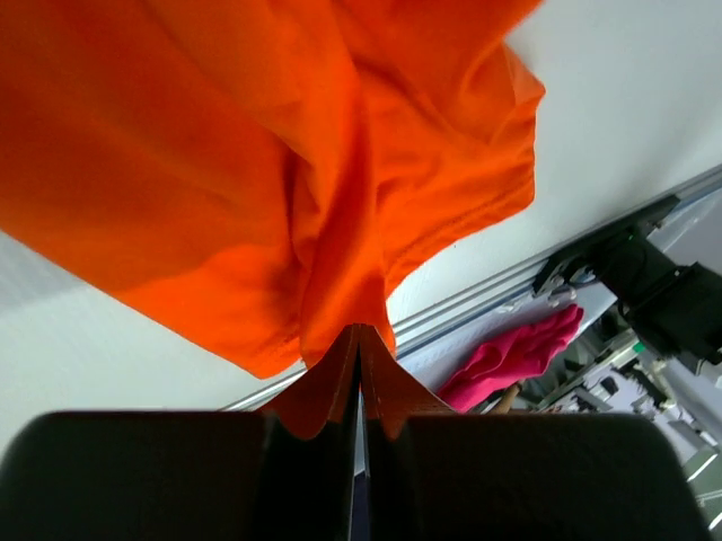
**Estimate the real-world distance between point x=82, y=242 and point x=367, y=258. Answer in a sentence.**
The distance of point x=82, y=242 from point x=367, y=258 is about 0.10 m.

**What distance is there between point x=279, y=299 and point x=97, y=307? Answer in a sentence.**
In the real scene, point x=279, y=299 and point x=97, y=307 are separated by 0.08 m, point to point.

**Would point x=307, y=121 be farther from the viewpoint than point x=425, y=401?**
yes

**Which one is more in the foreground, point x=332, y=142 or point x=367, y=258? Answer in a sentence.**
Measured from the camera, the closer of point x=332, y=142 and point x=367, y=258 is point x=332, y=142.

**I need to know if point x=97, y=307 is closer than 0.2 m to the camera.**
yes

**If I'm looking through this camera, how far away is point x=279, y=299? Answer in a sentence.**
The estimated depth of point x=279, y=299 from the camera is 0.21 m.

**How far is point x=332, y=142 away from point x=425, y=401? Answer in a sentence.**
Measured in 3D, the distance from point x=332, y=142 to point x=425, y=401 is 0.10 m.

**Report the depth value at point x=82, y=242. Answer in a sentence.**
The camera sees point x=82, y=242 at a depth of 0.14 m.

